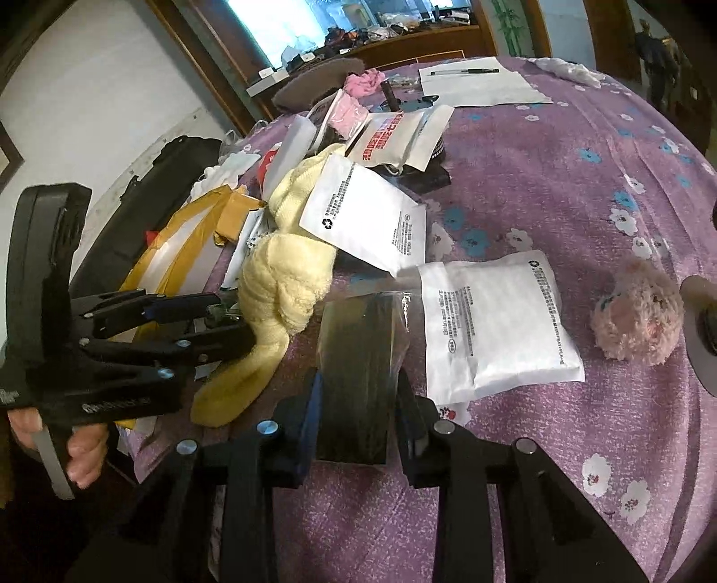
purple table (x, y) - (560, 189)
lens-to-spot at (298, 426) distance - 7.9 cm
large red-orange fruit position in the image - Not visible
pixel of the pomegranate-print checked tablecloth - Not in this picture
range to the dark packet at pixel (359, 377) - 11.1 cm
the white pouch at pixel (498, 332) range from camera - 10.9 cm
line length the spot at (383, 341) to the spot at (533, 354) - 6.6 cm
